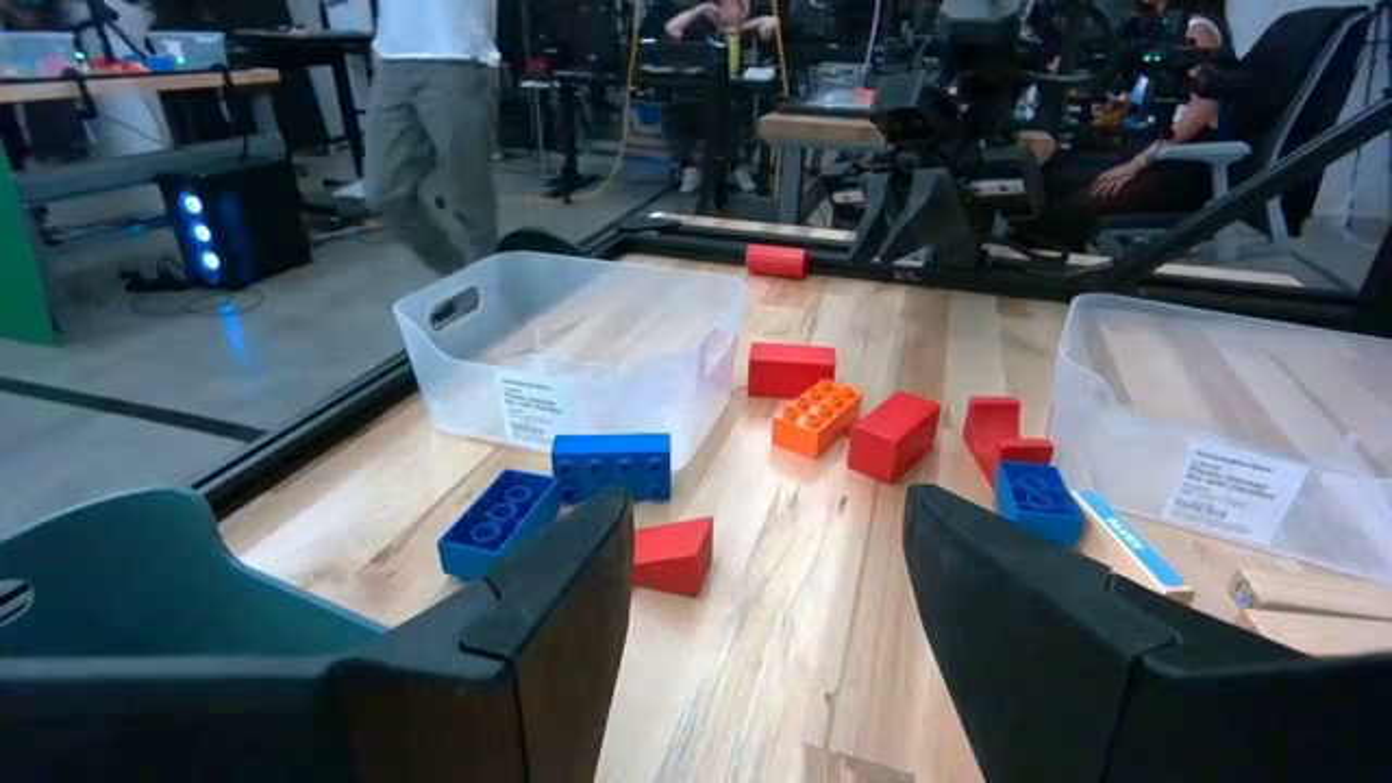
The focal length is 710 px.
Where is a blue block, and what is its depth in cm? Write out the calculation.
Pixel: (597, 460)
Endpoints: (553, 469), (670, 469)
Apparent size = 670 - 553 = 117 px
Physical size: about 6.3 cm
Depth = focal length * physical size / apparent size = 710 * 6.3 / 117 = 38.2 cm
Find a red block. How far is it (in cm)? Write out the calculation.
Pixel: (897, 433)
Endpoints: (872, 412), (917, 462)
Apparent size = sqrt((917 - 872)^2 + (462 - 412)^2) = 67 px
Physical size: about 4.1 cm
Depth = focal length * physical size / apparent size = 710 * 4.1 / 67 = 43.4 cm
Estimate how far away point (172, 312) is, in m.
2.89
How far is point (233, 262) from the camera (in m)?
3.15
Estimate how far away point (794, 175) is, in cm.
210.0
